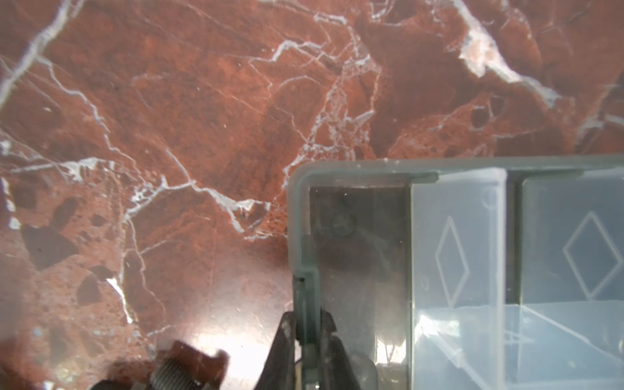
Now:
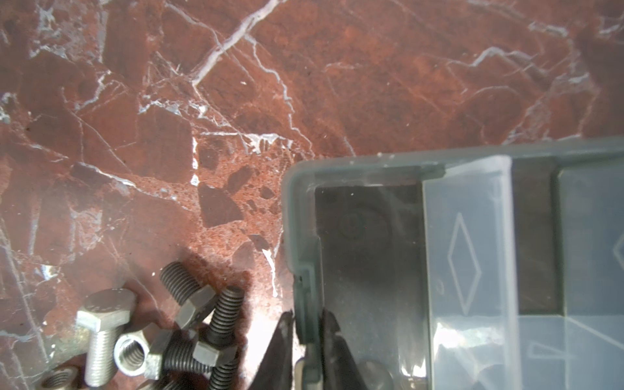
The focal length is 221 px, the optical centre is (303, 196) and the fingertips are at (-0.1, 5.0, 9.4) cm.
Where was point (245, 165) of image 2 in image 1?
[68, 197]
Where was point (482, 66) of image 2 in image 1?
[281, 60]
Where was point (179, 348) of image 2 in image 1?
out of view
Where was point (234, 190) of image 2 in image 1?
[62, 225]
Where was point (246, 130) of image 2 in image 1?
[61, 159]
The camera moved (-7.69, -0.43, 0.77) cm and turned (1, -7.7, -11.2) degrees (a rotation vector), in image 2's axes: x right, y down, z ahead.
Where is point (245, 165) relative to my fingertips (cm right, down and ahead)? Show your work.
In image 1: (68, 197)
Lens distortion: small
Without the rotation = (68, 197) rotated by (-1, 7.7, 11.2) degrees = (127, 163)
Disparity in x = 127 - 245 = -118 px
Pixels from centre = 127 - 303 = -176 px
Depth = (focal length * move right - pixels from centre * move ahead) / disparity = (221 * (-7.69) - (-176) * 0.77) / (-118) = (-1699.49 - (-135.52)) / (-118) = -1563.97 / (-118) = 13.3 cm
Right of the camera: about -3.5 cm
Down from the camera: about -1.7 cm
From the fingertips = (right, down, depth) - fingertips = (-3.5, -1.7, 13.3) - (-0.1, 5.0, 9.4) = (-3.4, -6.7, 3.9) cm
Between the fingers? no
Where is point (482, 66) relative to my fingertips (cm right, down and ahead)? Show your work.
In image 1: (281, 60)
Lens distortion: small
Without the rotation = (281, 60) rotated by (-1, 7.7, 11.2) degrees = (337, 66)
Disparity in x = 337 - 482 = -145 px
Pixels from centre = 337 - 303 = 34 px
Depth = (focal length * move right - pixels from centre * move ahead) / disparity = (221 * (-7.69) - 34 * 0.77) / (-145) = (-1699.49 - 26.18) / (-145) = -1725.67 / (-145) = 11.9 cm
Right of the camera: about 9.7 cm
Down from the camera: about -6.6 cm
From the fingertips = (right, down, depth) - fingertips = (9.7, -6.6, 11.9) - (-0.1, 5.0, 9.4) = (9.8, -11.6, 2.5) cm
Between the fingers? no
